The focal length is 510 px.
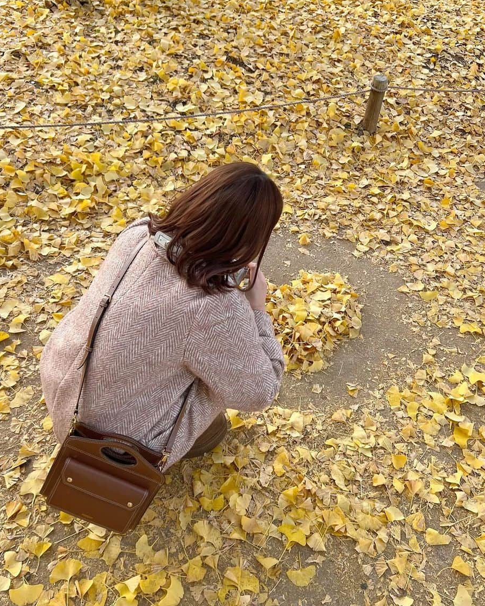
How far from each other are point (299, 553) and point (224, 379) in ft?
3.35

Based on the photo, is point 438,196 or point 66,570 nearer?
point 66,570

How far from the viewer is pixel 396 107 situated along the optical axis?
15.7ft

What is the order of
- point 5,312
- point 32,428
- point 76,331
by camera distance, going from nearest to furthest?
1. point 76,331
2. point 32,428
3. point 5,312

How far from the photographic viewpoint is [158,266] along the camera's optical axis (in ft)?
4.95

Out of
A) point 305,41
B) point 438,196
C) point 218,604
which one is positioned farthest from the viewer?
point 305,41

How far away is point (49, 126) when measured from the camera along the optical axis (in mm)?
3350

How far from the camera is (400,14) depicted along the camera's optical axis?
594cm

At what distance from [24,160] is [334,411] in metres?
2.72

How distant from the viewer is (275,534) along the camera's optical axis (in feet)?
7.17

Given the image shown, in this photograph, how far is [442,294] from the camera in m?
3.40

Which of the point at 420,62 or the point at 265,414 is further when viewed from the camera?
the point at 420,62

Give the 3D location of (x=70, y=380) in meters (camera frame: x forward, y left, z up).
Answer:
(1.61, 0.54, -0.24)

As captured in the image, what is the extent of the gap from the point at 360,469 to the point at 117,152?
2.79 m

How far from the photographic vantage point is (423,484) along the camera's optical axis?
2430mm

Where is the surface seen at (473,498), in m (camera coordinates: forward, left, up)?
(2.40, -1.07, -0.91)

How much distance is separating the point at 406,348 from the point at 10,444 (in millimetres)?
2184

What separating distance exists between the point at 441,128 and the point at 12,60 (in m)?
3.88

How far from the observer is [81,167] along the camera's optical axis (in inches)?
143

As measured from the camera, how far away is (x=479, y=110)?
497cm

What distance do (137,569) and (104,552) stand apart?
0.15m

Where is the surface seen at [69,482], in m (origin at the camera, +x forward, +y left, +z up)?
(1.62, 0.54, -0.56)

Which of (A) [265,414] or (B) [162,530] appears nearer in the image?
(B) [162,530]
